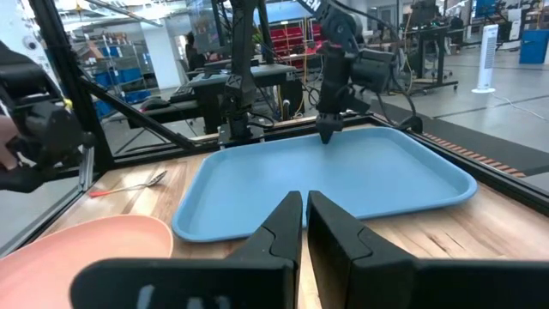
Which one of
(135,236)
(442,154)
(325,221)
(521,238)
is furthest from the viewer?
(442,154)

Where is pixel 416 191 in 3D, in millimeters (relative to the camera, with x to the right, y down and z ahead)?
(201, 48, 406)

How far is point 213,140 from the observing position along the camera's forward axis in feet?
2.439

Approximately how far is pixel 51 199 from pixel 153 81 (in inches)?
164.76

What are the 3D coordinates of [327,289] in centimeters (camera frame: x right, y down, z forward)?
(1.4, 3.7, 7.9)

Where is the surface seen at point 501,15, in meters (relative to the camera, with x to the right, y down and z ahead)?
(3.298, -2.109, 4.122)

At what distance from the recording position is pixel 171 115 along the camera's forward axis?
1048 millimetres

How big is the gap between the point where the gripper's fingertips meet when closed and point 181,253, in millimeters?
296

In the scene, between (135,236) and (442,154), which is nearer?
(135,236)

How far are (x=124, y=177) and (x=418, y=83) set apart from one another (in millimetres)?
3917

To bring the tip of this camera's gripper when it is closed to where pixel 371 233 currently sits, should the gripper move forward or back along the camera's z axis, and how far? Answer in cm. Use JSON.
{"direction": "back", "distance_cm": 3.7}

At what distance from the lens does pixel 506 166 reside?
5.841 feet

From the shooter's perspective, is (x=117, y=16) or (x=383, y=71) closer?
(x=383, y=71)

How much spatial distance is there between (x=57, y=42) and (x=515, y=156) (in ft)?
7.980

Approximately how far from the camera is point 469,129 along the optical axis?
2411 millimetres

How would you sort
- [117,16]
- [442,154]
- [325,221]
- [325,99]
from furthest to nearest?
[117,16] > [325,99] > [442,154] > [325,221]

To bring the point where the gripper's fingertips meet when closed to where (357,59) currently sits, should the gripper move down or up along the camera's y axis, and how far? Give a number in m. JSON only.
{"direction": "up", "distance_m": 0.205}

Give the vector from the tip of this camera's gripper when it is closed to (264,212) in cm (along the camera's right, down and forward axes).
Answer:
(-2.9, 6.0, 30.2)

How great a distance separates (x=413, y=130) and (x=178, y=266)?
0.652 m

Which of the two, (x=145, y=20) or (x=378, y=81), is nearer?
(x=378, y=81)

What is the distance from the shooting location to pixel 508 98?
9.946 ft

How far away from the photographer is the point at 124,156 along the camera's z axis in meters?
0.697

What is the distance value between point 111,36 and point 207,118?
12.642 ft

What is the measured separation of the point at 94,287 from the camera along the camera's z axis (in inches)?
1.46

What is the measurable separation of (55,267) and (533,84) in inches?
183.54

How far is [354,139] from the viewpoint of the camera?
62.7 centimetres

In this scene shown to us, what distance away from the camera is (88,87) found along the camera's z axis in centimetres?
62.3
